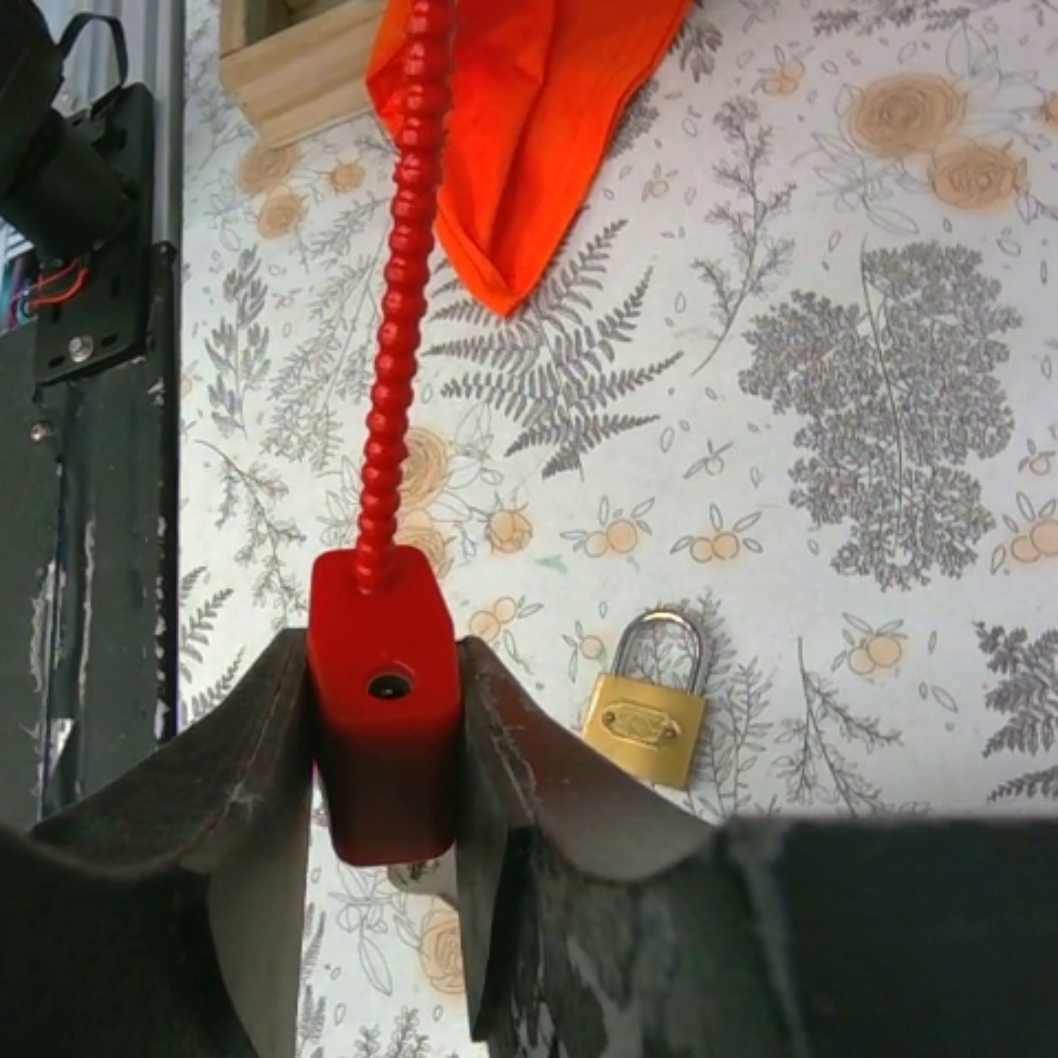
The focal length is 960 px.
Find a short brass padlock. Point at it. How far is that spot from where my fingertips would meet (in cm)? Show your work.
Where the fingertips would meet: pixel (385, 657), depth ≈ 14.9 cm
Short brass padlock: pixel (644, 717), depth ≈ 31.4 cm
Ahead = object depth − fingertip depth = 31.4 − 14.9 = 16.5 cm
Right of the fingertips ≈ 8.5 cm
Down from the fingertips ≈ 4.0 cm
Total distance = √(ahead² + right² + down²) = √(16.5² + 8.5² + 4.0²) = 19.0 cm
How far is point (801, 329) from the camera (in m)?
0.35
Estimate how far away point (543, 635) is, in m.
0.35
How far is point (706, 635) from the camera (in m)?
0.33
